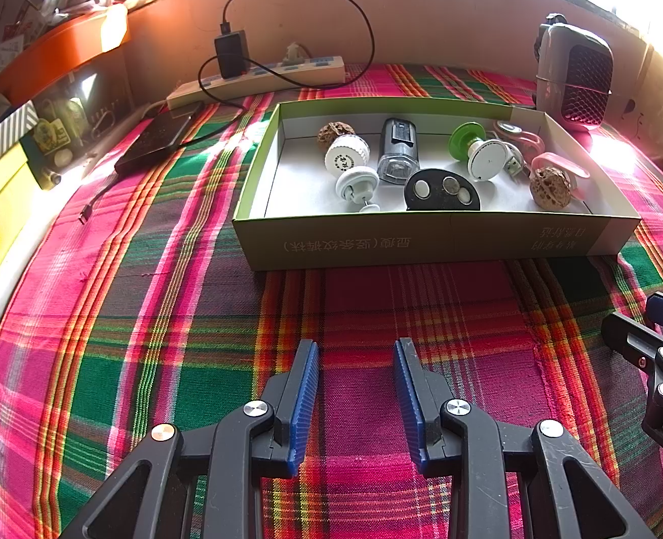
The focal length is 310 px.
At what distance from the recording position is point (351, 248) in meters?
0.148

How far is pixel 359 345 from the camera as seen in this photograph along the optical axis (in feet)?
0.432

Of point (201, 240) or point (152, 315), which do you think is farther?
point (201, 240)

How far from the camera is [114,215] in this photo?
0.714ft

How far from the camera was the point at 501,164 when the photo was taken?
0.189m

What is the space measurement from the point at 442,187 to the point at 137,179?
0.265m

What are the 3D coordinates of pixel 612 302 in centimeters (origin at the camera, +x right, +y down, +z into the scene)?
(16.3, 2.0, 12.7)

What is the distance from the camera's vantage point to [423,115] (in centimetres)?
23.0

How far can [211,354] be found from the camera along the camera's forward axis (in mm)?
134

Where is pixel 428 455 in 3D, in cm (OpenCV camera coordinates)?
(2.3, 4.6, 6.4)

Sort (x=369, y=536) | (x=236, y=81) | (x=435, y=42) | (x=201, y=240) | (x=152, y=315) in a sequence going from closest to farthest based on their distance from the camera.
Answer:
(x=369, y=536)
(x=152, y=315)
(x=201, y=240)
(x=236, y=81)
(x=435, y=42)

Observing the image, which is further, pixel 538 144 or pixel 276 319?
pixel 538 144

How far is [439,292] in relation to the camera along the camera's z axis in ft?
0.477

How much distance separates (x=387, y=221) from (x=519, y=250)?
0.260 ft

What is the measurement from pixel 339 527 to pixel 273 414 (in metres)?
0.056

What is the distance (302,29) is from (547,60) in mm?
371

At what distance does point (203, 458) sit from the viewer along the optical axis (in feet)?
0.213

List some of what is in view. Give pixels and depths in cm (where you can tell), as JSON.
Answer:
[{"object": "white-and-green spool", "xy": [479, 153], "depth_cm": 17.9}, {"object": "large walnut", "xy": [551, 187], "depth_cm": 16.2}, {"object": "black oval remote", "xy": [442, 190], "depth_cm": 16.1}, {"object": "small walnut", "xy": [335, 131], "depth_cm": 20.7}, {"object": "green-rimmed cardboard box", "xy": [436, 242], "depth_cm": 14.3}, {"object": "clear-and-black cylinder", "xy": [398, 151]}]
